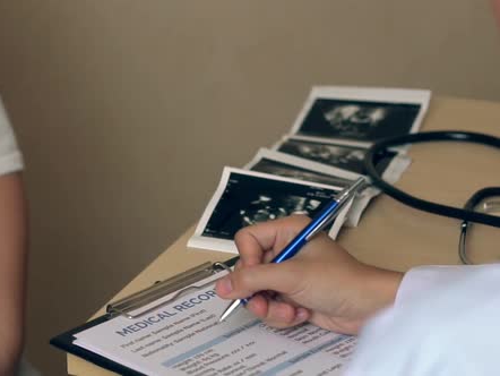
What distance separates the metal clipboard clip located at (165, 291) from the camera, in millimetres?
about 917 millimetres
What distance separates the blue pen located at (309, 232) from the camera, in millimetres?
about 891 millimetres
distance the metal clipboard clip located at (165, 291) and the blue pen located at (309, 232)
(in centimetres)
about 11.2 centimetres
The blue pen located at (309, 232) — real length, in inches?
about 5.6 inches
